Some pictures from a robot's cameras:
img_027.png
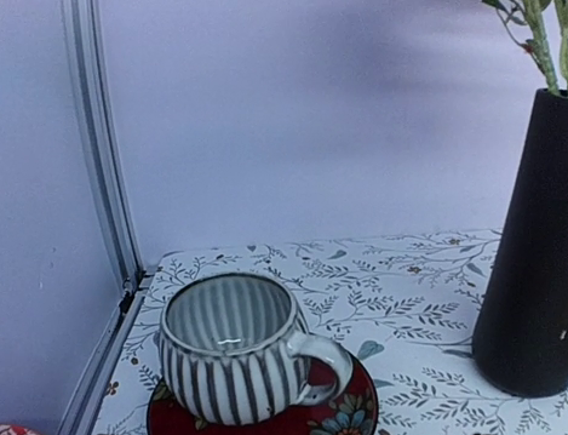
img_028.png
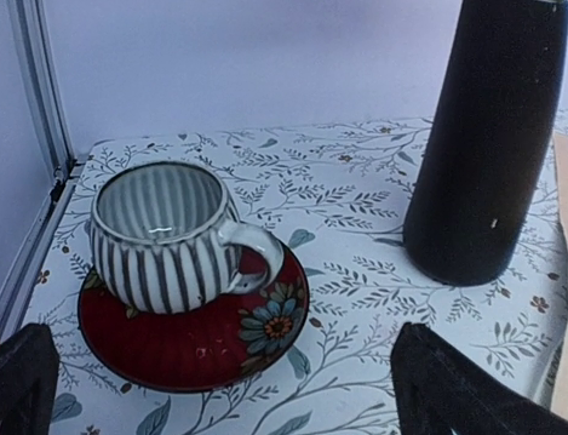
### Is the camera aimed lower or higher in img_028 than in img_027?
lower

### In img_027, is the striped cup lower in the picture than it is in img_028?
yes

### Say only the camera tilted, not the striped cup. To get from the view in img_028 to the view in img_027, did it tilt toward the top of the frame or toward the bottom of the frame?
toward the top of the frame

